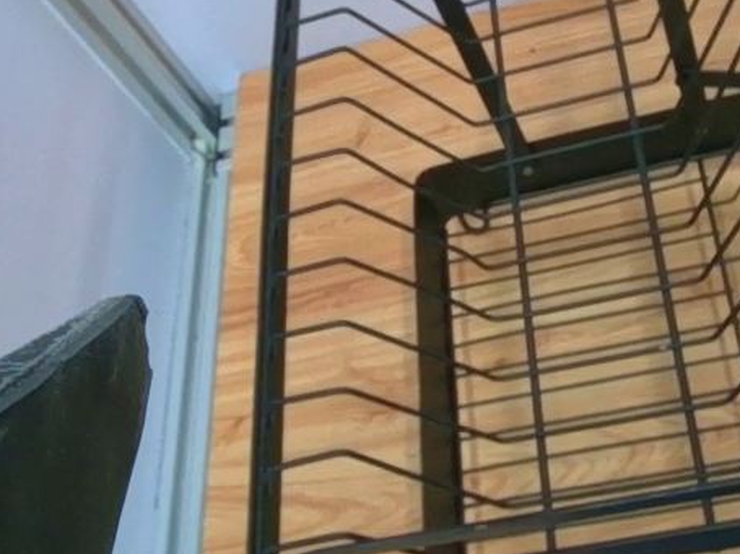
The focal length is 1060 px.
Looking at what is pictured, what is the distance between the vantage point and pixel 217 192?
750 mm

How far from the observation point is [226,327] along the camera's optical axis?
0.675 metres

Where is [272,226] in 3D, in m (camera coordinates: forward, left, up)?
(0.371, 0.033, 0.018)

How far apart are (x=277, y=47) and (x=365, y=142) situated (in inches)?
11.51

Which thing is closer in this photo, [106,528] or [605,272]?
[106,528]

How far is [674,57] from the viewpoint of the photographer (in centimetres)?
48.1

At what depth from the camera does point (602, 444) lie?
54.2cm

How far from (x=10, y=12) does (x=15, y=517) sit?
1.905ft

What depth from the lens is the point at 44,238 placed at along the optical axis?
0.628 meters

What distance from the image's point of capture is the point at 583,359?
22.29 inches

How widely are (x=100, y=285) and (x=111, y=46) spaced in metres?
0.162

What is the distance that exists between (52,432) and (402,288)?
52.2 cm

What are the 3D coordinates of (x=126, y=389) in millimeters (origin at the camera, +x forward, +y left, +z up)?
(141, 31, -14)

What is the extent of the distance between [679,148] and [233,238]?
30.0 centimetres

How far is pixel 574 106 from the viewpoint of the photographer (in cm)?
64.6

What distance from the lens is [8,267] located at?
59.7cm

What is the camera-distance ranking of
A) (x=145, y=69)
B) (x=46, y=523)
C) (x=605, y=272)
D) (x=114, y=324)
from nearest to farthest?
(x=46, y=523) → (x=114, y=324) → (x=605, y=272) → (x=145, y=69)

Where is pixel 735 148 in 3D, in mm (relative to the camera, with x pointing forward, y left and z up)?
(532, -190, 67)

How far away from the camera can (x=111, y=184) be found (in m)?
0.699

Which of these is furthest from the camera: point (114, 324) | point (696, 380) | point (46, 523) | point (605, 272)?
point (605, 272)

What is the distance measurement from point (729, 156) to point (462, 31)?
16.4 centimetres

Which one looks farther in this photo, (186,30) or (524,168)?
(186,30)

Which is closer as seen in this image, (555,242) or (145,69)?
(555,242)
